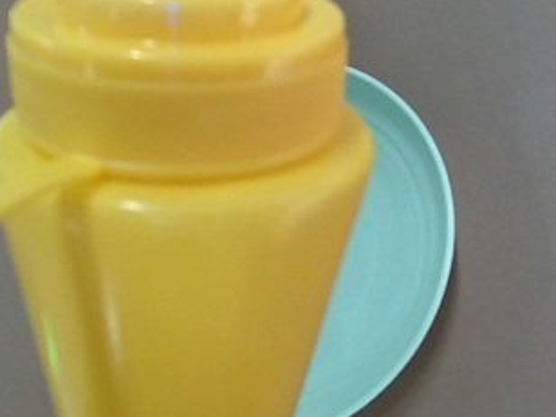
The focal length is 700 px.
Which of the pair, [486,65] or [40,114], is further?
[486,65]

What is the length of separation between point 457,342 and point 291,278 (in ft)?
0.79

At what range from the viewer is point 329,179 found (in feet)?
0.35

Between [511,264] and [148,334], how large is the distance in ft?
0.87

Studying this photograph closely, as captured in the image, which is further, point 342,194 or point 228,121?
point 342,194

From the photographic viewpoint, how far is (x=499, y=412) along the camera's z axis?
296 mm

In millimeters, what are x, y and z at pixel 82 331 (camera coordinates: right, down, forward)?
(-23, 14, 80)

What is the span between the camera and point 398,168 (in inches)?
13.45

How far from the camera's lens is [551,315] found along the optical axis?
11.87 inches

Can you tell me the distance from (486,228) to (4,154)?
0.28 m

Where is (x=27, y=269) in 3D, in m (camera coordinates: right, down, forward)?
(-0.030, 0.007, 0.081)

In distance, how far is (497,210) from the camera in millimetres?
326

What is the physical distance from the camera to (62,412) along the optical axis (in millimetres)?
87

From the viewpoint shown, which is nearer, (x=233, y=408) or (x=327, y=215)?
(x=233, y=408)

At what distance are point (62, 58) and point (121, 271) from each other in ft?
0.08

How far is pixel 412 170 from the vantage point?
0.34m

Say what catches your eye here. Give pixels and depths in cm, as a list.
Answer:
- yellow squeeze bottle (183, 269): 7.7 cm
- mint-green plate (399, 269): 32.5 cm

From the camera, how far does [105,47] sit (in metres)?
0.07
